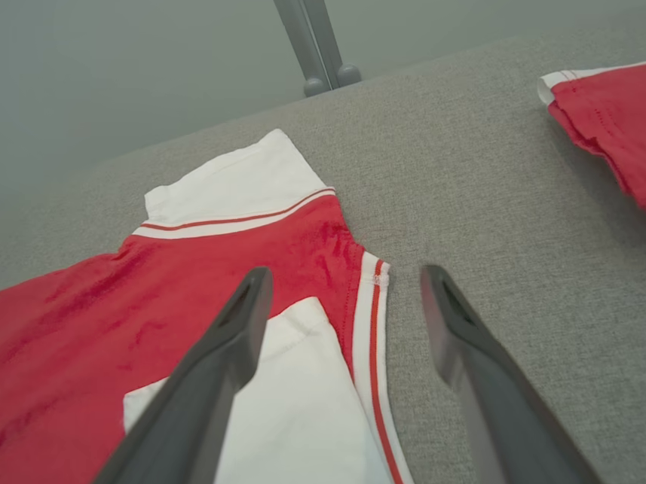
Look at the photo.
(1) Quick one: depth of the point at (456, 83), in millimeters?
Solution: 309
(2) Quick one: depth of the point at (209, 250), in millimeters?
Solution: 262
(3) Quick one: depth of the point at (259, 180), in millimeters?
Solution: 291
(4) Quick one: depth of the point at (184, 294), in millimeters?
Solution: 246
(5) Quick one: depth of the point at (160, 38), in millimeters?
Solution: 601
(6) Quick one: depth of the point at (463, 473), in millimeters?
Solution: 147
